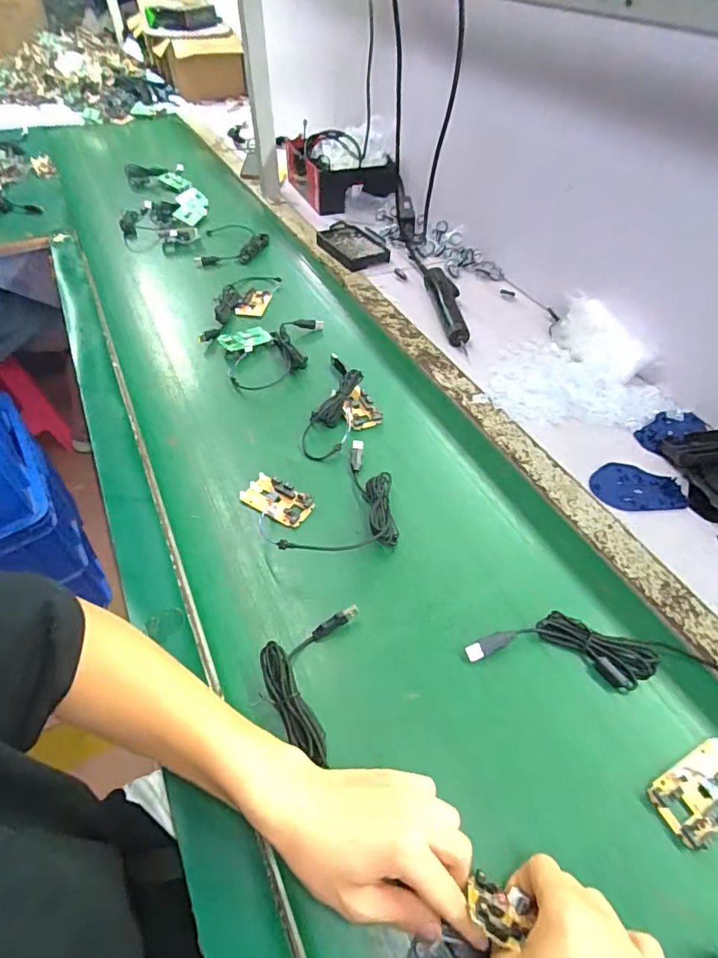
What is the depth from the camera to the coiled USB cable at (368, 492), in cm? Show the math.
Opposite edges: (275, 543), (397, 543)
Physical span across the view ≈ 13.6 cm
Apparent span = 397 - 275 = 122 px
Focal length ≈ 480 px
Depth = focal length * physical span / apparent span = 480 * 13.6 / 122 = 53.5 cm
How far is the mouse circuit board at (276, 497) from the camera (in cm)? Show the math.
Opposite edges: (248, 486), (308, 516)
Physical span across the view ≈ 7.7 cm
Apparent span = sqrt((308 - 248)^2 + (516 - 486)^2) = 67 px
Depth = focal length * physical span / apparent span = 480 * 7.7 / 67 = 55.2 cm
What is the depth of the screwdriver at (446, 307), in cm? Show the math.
Opposite edges: (431, 266), (464, 346)
Physical span across the view ≈ 14.5 cm
Apparent span = sqrt((464 - 431)^2 + (346 - 266)^2) = 87 px
Depth = focal length * physical span / apparent span = 480 * 14.5 / 87 = 80.0 cm
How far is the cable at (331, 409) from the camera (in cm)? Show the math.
Opposite edges: (351, 369), (316, 462)
Physical span across the view ≈ 13.5 cm
Apparent span = sqrt((351 - 316)^2 + (462 - 369)^2) = 99 px
Depth = focal length * physical span / apparent span = 480 * 13.5 / 99 = 65.5 cm
